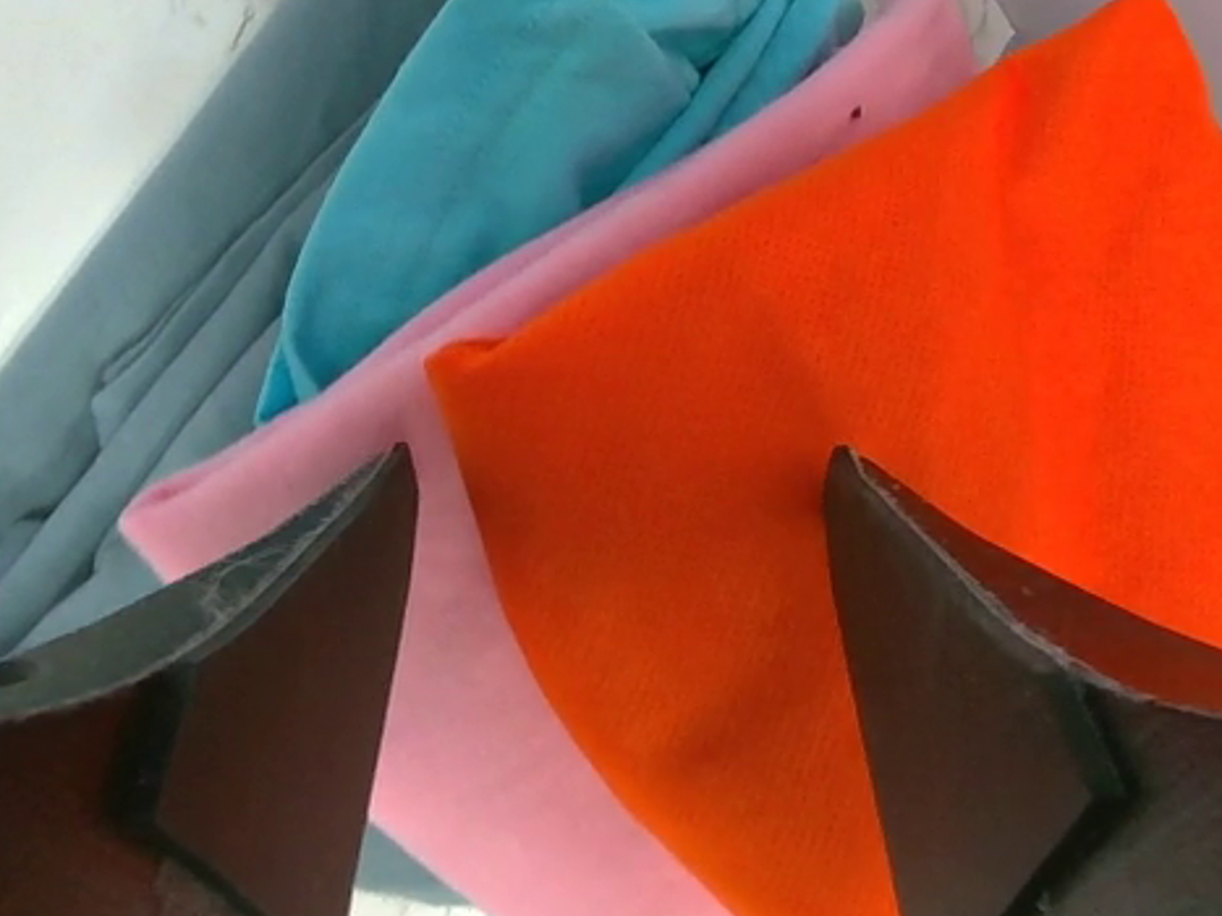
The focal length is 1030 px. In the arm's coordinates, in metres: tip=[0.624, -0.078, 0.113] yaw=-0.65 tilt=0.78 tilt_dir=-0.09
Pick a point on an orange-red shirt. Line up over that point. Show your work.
Orange-red shirt: at (974, 359)
Spot straight below the gripper: (601, 467)
Error right in the image ≈ 0.067 m
Error up in the image ≈ 0.001 m
Image right, in the arm's axes = (cos(yaw), sin(yaw)) = (cos(-0.65), sin(-0.65)) = (0.796, -0.605)
Image up, in the arm's axes = (-sin(yaw), cos(yaw)) = (0.605, 0.796)
Move = error right × image right + error up × image up = 0.067 × (0.796, -0.605) + 0.001 × (0.605, 0.796) = (0.054, -0.040) m
Goal = tip + move = (0.624, -0.078) + (0.054, -0.040) = (0.678, -0.118) m
Length of the move = √(0.054² + (-0.040)²) = 0.067 m
Already lined up (within 0.02 m)? 0.067 ≥ 0.02, so no
